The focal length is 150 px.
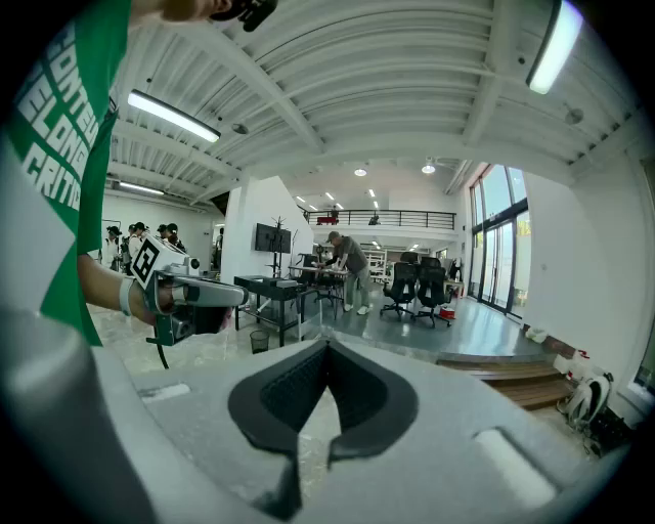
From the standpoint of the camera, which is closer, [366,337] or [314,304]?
[366,337]

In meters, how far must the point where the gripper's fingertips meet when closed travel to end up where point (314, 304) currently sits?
3.11

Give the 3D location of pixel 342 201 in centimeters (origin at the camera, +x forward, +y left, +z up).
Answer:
(782.4, -68.6, 336.8)

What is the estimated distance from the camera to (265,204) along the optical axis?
379.6 centimetres

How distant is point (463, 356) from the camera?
4.381 ft

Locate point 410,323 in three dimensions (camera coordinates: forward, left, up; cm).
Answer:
(235.0, -137.4, -99.7)

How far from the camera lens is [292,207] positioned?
487.0 cm

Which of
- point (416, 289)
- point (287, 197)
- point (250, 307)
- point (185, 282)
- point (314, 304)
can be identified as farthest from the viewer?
point (287, 197)

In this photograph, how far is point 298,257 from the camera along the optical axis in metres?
5.36

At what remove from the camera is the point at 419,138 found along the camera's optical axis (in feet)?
4.61

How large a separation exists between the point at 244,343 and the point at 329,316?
4.427ft

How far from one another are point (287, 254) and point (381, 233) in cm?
449.7

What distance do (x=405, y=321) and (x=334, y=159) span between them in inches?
110.53

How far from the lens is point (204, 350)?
1462mm

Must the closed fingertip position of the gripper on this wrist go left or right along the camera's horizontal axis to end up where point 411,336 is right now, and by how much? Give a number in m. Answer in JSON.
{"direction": "right", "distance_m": 1.163}

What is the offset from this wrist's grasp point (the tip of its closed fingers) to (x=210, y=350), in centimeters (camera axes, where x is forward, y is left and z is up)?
(139.6, 147.2, -101.3)

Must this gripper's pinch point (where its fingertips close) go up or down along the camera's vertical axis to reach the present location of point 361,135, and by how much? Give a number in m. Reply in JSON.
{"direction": "up", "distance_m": 1.750}

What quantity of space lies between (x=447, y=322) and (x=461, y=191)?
623.2 cm

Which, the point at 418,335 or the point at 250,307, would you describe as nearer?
the point at 418,335

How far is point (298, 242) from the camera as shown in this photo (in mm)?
5313

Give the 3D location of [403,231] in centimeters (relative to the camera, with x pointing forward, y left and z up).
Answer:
(660.1, -339.3, 150.8)

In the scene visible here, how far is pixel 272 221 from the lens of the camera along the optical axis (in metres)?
4.15

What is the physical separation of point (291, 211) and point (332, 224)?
319.8 cm

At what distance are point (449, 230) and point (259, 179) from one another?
7467 millimetres

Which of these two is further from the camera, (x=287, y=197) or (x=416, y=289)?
(x=287, y=197)

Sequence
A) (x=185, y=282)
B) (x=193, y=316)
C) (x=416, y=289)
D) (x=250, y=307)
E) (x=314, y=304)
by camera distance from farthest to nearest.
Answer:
(x=314, y=304) → (x=416, y=289) → (x=250, y=307) → (x=193, y=316) → (x=185, y=282)

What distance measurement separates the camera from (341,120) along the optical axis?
1.46 m
